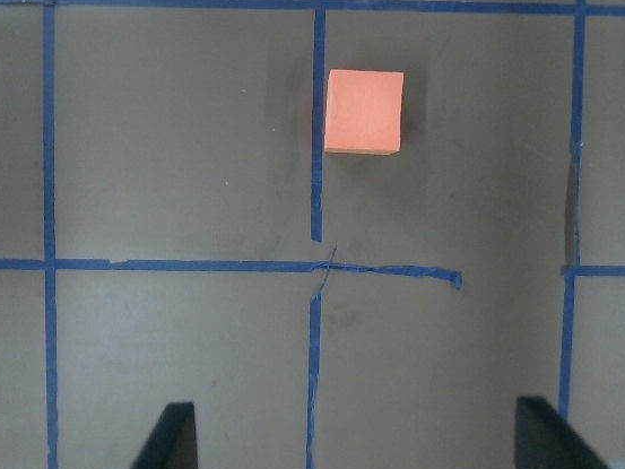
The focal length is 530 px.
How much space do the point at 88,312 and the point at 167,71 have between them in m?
0.23

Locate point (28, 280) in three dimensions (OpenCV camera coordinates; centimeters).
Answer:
(-26.1, 4.3, 48.3)

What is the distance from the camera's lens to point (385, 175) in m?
0.48

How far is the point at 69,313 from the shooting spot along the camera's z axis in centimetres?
48.6

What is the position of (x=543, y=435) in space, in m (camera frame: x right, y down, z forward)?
(0.056, 0.049, 0.129)

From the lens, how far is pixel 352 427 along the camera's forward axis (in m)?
0.50

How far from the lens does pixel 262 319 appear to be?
1.606ft

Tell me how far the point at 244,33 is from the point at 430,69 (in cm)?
17.1

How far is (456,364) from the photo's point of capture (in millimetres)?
495

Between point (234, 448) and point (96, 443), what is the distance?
5.09 inches

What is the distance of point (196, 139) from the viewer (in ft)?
1.56

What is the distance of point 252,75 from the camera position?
47.3 centimetres

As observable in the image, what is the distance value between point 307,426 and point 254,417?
1.99 inches

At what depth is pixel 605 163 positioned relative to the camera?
1.588 feet

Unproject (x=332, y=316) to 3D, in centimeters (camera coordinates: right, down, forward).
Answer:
(1.9, 7.7, 49.0)

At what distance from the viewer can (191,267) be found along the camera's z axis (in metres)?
0.48

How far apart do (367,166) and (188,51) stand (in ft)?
0.63

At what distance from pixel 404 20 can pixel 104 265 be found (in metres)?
0.35
